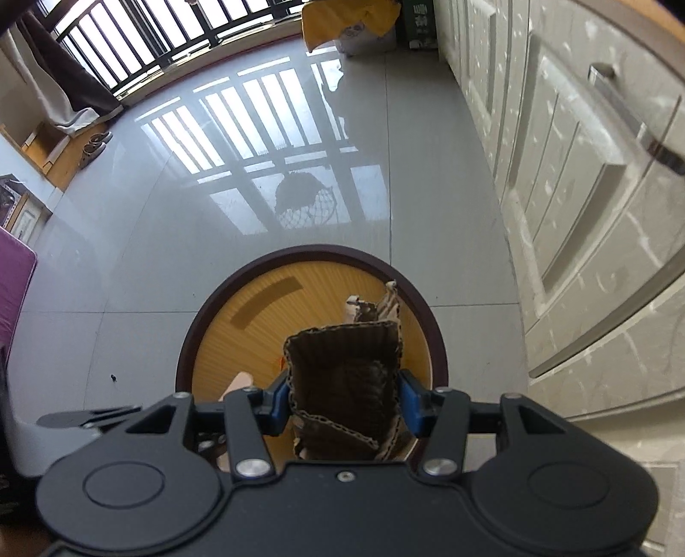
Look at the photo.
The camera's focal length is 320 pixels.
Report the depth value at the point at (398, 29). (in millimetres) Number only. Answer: 862
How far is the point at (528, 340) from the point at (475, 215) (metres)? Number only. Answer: 0.29
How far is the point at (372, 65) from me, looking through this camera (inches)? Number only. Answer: 36
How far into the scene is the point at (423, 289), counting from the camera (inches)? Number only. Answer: 21
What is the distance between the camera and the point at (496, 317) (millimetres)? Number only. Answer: 489
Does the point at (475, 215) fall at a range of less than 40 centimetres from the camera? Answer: No.
